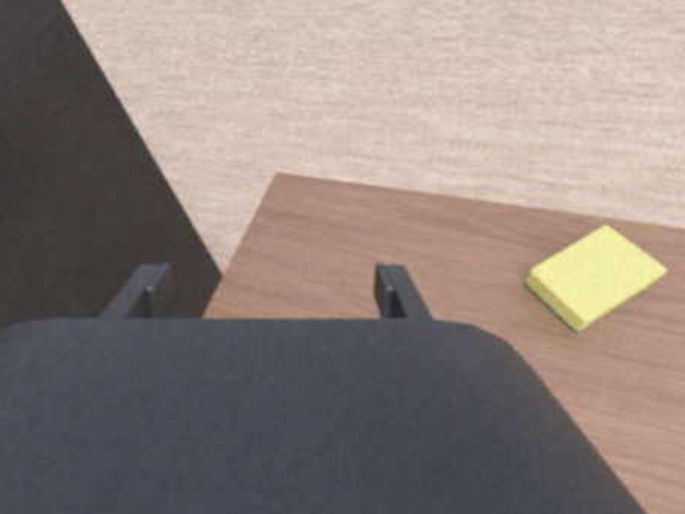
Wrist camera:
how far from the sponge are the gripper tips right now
0.446 metres.
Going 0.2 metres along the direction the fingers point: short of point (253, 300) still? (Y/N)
Y.
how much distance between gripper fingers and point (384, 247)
0.430 metres.
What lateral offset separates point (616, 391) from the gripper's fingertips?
0.316 metres to the right.
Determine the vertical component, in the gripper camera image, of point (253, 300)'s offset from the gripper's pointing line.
0.214 metres down.
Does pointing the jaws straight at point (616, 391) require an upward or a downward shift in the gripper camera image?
Down.
